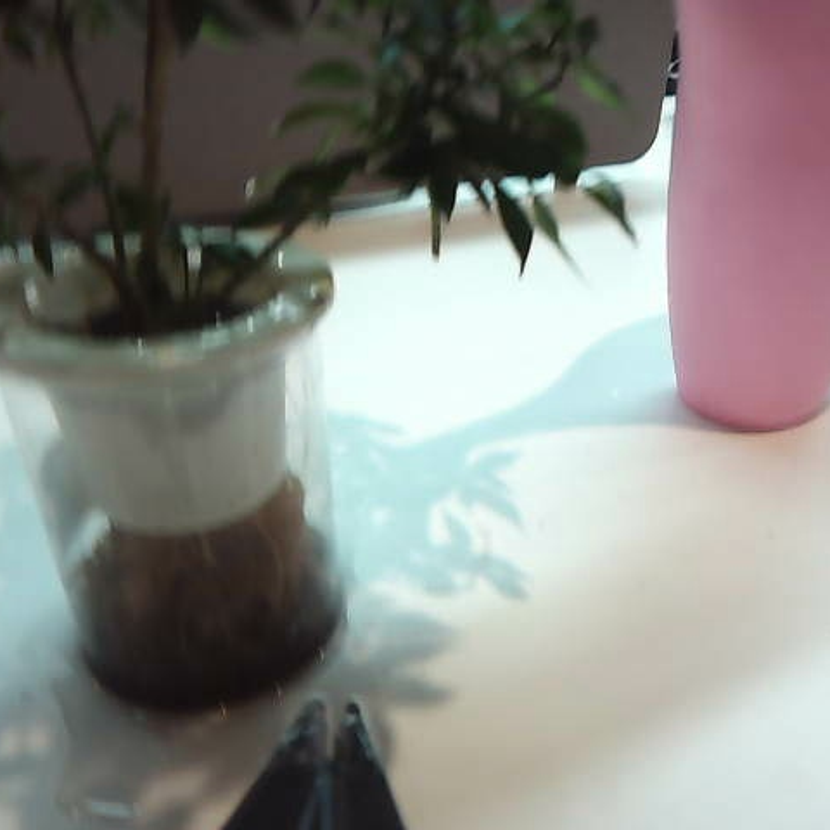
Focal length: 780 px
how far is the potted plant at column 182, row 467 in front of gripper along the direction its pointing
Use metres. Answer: 0.132 metres
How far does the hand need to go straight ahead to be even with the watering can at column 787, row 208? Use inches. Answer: 11.2 inches
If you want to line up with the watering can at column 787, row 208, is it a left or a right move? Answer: right
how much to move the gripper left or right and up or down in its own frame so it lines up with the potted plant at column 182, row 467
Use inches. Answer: left: 2.4 inches and down: 1.9 inches
